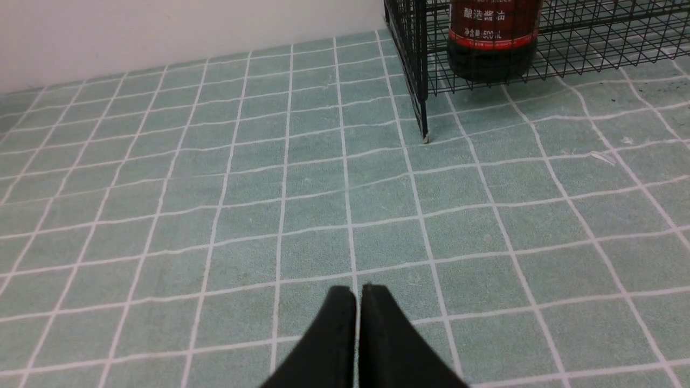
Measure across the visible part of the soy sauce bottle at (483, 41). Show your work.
Physical size ≈ 6.5 cm
Edges: (448, 41), (537, 41)
Apparent size = 537 − 448 = 89 px
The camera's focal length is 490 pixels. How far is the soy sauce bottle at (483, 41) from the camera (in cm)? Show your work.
Depth = focal length × physical size ÷ apparent size = 490 × 6.5 ÷ 89 = 35.8 cm
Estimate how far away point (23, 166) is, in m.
0.42
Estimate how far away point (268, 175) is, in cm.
36.9
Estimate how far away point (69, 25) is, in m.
0.51
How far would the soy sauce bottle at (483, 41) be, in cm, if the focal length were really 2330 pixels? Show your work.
Depth = focal length × physical size ÷ apparent size = 2330 × 6.5 ÷ 89 = 170.2 cm
